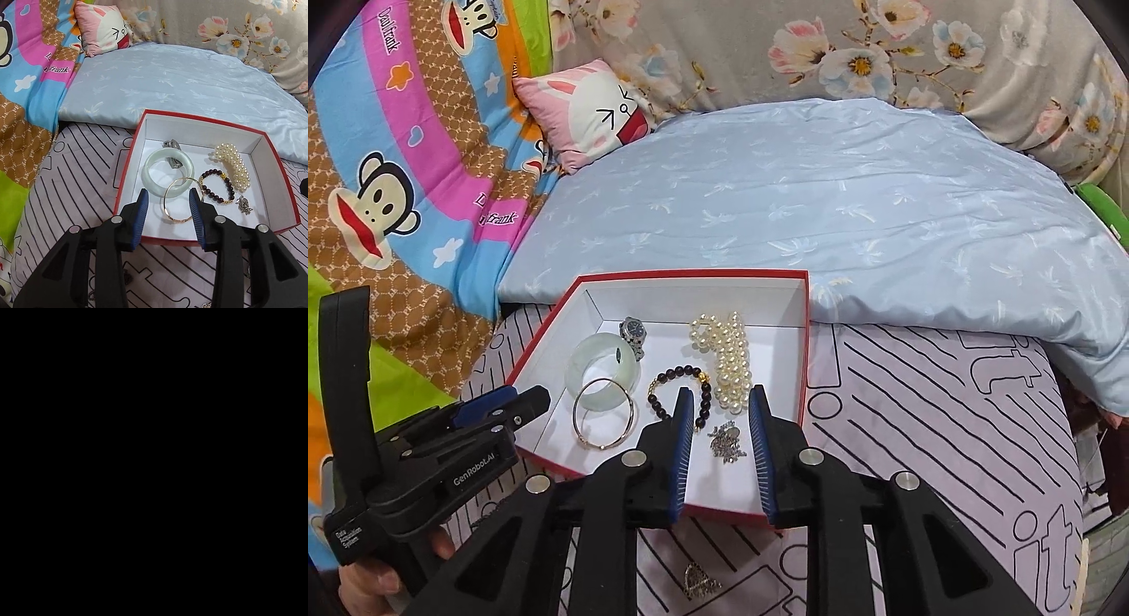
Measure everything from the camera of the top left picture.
<question>Is the distance from the camera to the striped sheet at [77, 151] smaller than the distance from the camera to the red box at [286, 179]? Format: JSON</question>
<answer>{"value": false}</answer>
<question>Estimate how far from the lens the blue quilt at [180, 83] is. I need it in mm. Format: JSON</question>
<answer>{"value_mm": 369}</answer>
<question>Checking: how far is pixel [266, 187] from my camera right now? I need it in mm. Format: JSON</question>
<answer>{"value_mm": 195}</answer>
<question>Please report the distance between the lens and pixel [203, 67]. I need it in mm. Format: JSON</question>
<answer>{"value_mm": 532}</answer>
<question>Distance of pixel [169, 159] from the lens? I need it in mm. Format: JSON</question>
<answer>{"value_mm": 238}</answer>
<question>Estimate the camera's range to pixel [75, 73]. I need it in mm. Format: JSON</question>
<answer>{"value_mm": 376}</answer>
